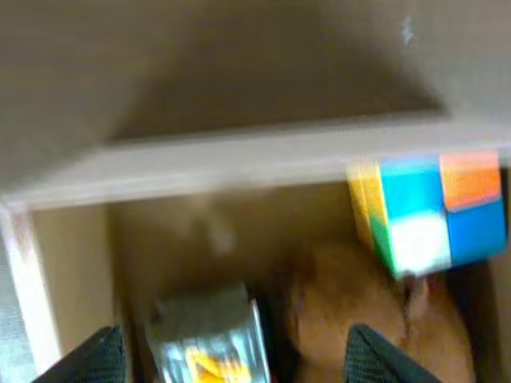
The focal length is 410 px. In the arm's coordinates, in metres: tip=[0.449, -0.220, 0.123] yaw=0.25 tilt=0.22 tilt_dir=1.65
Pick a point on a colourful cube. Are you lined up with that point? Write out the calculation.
Colourful cube: at (427, 199)
Going straight down, the gripper lands at: (228, 206)
Offset right in the picture ≈ 0.081 m
Offset up in the picture ≈ 0.017 m
Picture right, in the arm's axes = (cos(yaw), sin(yaw)) = (cos(0.25), sin(0.25)) = (0.969, 0.247)
Picture up, in the arm's axes = (-sin(yaw), cos(yaw)) = (-0.247, 0.969)
Move = offset right * picture right + offset up * picture up = 0.081 * (0.969, 0.247) + 0.017 * (-0.247, 0.969) = (0.074, 0.036) m
Target = tip + move = (0.449, -0.220) + (0.074, 0.036) = (0.523, -0.184) m
Length of the move = sqrt(0.074^2 + 0.036^2) = 0.082 m
Lined up (within 0.02 m)? 0.082 >= 0.02, so no
